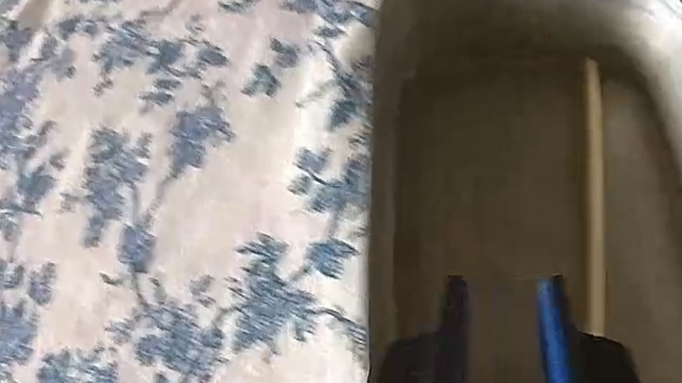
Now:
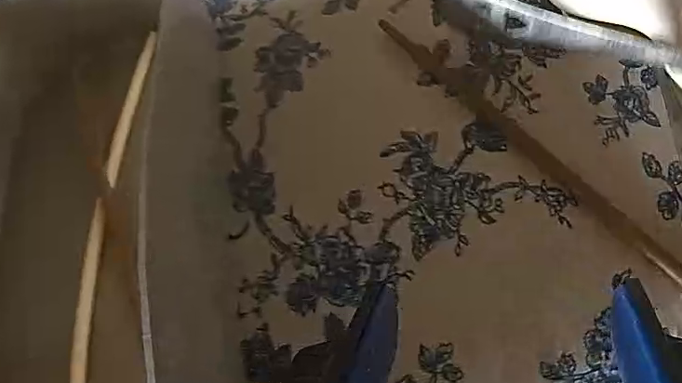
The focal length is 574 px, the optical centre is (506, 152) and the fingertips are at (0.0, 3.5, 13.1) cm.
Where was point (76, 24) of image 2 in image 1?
[486, 24]
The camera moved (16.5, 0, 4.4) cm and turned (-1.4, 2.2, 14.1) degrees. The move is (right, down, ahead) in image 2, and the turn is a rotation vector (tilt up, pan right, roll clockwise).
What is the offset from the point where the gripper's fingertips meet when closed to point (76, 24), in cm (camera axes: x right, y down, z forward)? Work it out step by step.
Match in image 1: (486, 24)
Lens distortion: too large to triangulate
Depth ≈ 19.2 cm
Right of the camera ≈ -18.6 cm
Down from the camera ≈ -5.5 cm
Offset = (right, down, depth) - fingertips = (-18.6, -5.5, 19.2) - (0.0, 3.5, 13.1) = (-18.6, -9.0, 6.1) cm
Between the fingers? no
